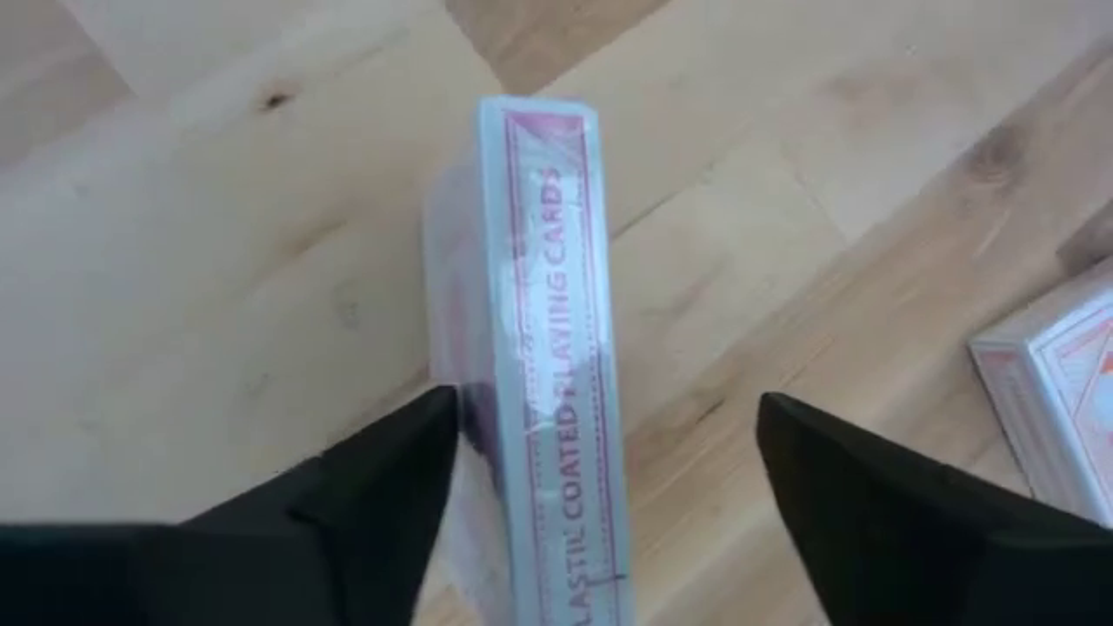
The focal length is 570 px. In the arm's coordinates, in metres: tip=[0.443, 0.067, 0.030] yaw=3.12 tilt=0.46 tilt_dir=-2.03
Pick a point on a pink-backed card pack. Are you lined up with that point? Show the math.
Pink-backed card pack: at (534, 536)
Spot straight below the gripper: (563, 393)
Offset right in the image: about -0.018 m
Offset up in the image: about -0.016 m
Image right, in the arm's axes = (cos(yaw), sin(yaw)) = (cos(3.12), sin(3.12)) = (-1.000, 0.022)
Image up, in the arm's axes = (-sin(yaw), cos(yaw)) = (-0.022, -1.000)
Move = offset right * image right + offset up * image up = -0.018 * (-1.000, 0.022) + (-0.016) * (-0.022, -1.000) = (0.018, 0.016) m
New position = tip + move = (0.443, 0.067) + (0.018, 0.016) = (0.461, 0.083) m
Length of the move = sqrt(0.018^2 + 0.016^2) = 0.024 m
Lined up (within 0.02 m)? 0.024 >= 0.02, so no
